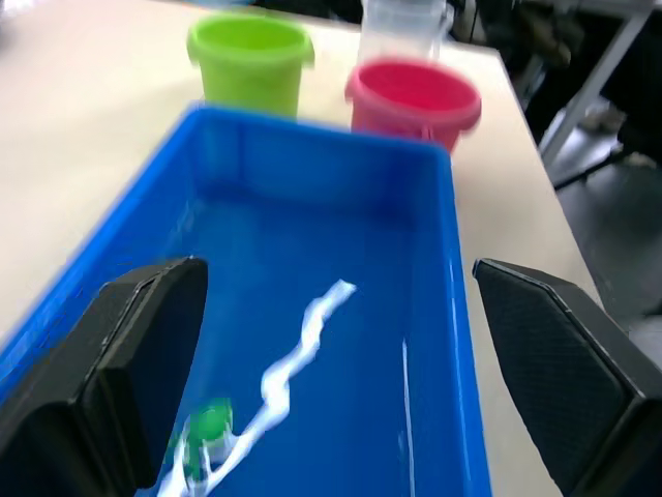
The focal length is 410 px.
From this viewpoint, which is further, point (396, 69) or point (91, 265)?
point (396, 69)

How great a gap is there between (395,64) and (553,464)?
0.399 m

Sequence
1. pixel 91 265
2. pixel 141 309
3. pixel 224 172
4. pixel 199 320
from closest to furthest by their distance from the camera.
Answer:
pixel 141 309
pixel 199 320
pixel 91 265
pixel 224 172

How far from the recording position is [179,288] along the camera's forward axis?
78 mm

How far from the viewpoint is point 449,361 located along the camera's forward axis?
0.179 m

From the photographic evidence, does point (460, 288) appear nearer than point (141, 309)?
No

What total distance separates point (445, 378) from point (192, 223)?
0.689 feet

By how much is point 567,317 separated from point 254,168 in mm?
280

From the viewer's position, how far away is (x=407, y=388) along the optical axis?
22.8 cm

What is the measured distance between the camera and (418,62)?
40.7cm

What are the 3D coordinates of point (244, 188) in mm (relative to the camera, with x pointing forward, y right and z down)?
(330, -70, -47)

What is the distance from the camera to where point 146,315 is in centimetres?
6.5

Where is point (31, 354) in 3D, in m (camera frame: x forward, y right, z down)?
(0.162, -0.120, 0.043)

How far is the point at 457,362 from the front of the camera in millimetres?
174

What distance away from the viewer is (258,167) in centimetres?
31.8

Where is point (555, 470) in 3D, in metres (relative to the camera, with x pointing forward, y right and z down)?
(0.069, 0.039, 0.038)

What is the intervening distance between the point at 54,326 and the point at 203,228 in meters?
0.139

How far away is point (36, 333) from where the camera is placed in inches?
6.51

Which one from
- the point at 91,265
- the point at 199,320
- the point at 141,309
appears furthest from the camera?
the point at 91,265

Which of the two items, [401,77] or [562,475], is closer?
[562,475]

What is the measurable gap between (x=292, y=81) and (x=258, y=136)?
0.127 metres

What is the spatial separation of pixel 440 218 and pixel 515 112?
388mm

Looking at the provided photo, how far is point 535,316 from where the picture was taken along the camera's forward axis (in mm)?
75
